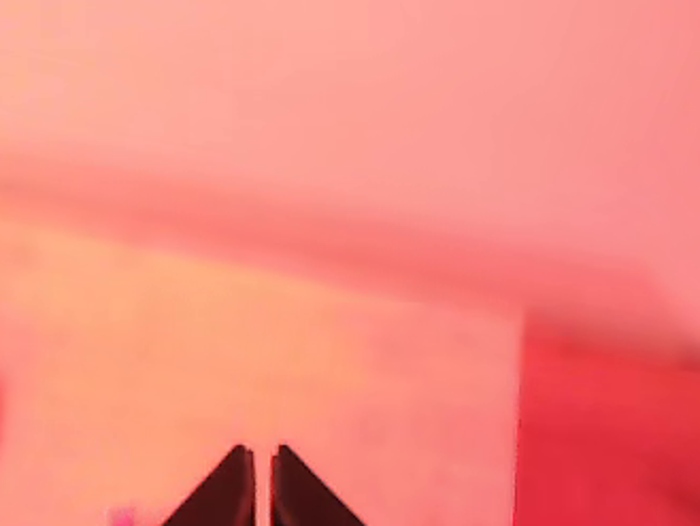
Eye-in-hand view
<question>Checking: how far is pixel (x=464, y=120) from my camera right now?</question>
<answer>56 cm</answer>
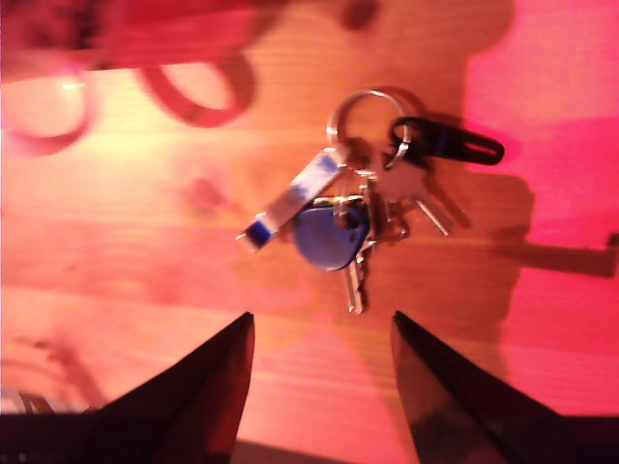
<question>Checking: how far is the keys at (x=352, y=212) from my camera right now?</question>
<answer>19 cm</answer>
